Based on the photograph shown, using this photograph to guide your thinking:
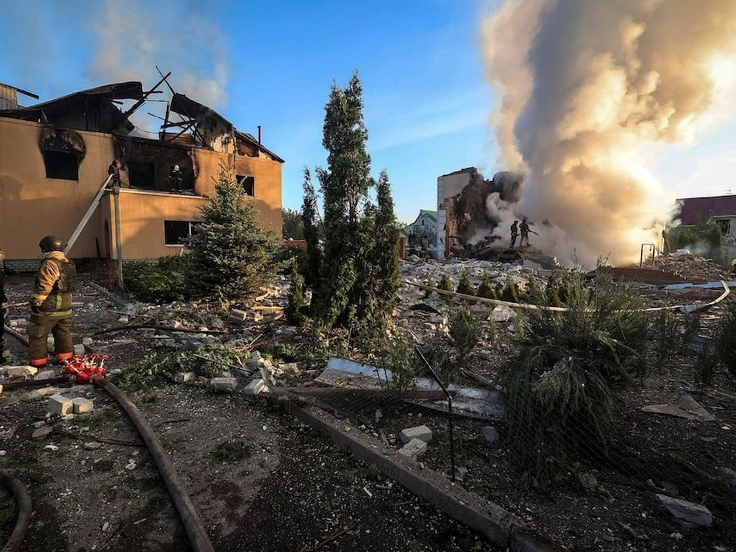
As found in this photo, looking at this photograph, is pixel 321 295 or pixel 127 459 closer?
pixel 127 459

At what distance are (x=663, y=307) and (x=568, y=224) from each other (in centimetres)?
1759

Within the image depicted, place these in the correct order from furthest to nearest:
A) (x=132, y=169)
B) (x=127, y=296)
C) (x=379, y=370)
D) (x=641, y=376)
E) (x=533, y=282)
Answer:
(x=132, y=169), (x=127, y=296), (x=533, y=282), (x=379, y=370), (x=641, y=376)

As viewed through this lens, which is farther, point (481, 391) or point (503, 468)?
point (481, 391)

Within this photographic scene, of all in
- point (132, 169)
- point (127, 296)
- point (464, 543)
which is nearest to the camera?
point (464, 543)

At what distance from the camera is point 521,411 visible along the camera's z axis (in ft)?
10.3

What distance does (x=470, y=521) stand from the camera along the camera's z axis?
2.32 metres

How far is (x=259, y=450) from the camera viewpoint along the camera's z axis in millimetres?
3187

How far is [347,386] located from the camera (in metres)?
4.20

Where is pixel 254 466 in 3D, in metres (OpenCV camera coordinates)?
(-0.87, 1.46, 2.98)

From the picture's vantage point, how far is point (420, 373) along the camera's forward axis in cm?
433

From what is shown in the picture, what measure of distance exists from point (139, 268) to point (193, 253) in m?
4.61

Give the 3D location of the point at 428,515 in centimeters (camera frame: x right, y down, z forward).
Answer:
(38, 151, 246)

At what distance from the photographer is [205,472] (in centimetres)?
288

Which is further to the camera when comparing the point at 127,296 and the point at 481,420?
the point at 127,296

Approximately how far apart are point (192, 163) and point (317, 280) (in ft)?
44.6

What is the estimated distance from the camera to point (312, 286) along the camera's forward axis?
21.3 ft

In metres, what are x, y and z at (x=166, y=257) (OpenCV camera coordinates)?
(-6.99, -0.65, 13.37)

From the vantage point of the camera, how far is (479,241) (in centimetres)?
2604

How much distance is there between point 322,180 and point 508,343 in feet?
13.3

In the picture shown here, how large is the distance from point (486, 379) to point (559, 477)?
189 cm

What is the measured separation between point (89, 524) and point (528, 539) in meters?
2.54

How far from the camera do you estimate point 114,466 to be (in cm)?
291
